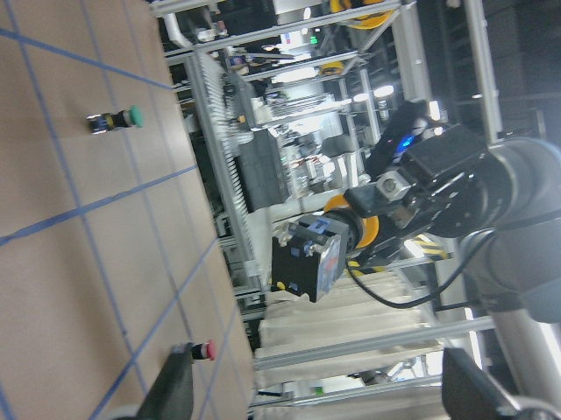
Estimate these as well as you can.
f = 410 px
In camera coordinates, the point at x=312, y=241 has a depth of 29 cm.
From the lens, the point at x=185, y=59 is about 174 cm away.
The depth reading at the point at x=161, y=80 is 110 cm.
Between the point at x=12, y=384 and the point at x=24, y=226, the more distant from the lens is the point at x=24, y=226.
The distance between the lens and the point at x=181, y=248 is 98 cm.
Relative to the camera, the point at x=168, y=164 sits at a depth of 102 cm.
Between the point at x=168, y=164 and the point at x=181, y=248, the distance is 21 cm.
